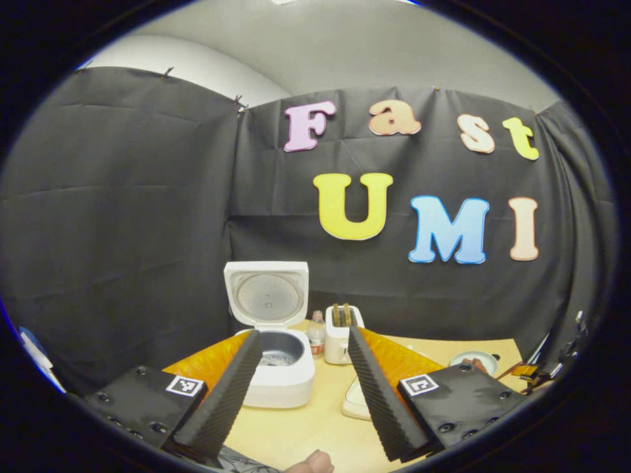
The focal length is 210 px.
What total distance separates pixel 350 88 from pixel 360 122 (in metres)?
0.326

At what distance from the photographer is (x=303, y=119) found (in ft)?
3.373

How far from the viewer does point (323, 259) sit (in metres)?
1.002

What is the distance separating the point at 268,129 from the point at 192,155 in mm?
497

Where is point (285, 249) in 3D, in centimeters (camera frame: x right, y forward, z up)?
(-15.4, 106.9, -7.5)

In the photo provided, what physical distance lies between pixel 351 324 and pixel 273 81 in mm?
3274

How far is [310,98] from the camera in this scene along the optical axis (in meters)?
1.009

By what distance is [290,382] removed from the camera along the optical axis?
0.364m

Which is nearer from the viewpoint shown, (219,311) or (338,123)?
(338,123)

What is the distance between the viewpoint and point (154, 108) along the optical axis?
0.593 metres

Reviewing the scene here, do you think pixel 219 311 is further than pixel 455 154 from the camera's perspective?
Yes

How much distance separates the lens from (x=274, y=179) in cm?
109.0

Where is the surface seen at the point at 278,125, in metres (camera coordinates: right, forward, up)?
(-0.214, 1.091, 0.760)

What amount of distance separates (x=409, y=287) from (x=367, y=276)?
20.5cm

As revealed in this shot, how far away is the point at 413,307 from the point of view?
864mm

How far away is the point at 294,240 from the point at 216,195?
1.777 ft

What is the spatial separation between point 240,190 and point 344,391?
122.1cm

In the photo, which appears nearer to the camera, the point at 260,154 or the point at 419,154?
the point at 419,154

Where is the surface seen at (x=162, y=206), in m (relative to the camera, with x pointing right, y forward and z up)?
(-0.707, 0.781, 0.163)

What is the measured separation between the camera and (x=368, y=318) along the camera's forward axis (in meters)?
0.946

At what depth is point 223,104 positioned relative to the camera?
1.037m

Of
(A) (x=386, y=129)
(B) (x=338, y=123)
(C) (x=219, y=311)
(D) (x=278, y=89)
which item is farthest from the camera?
(D) (x=278, y=89)

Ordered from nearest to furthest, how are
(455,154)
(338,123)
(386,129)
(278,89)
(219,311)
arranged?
(455,154), (386,129), (338,123), (219,311), (278,89)
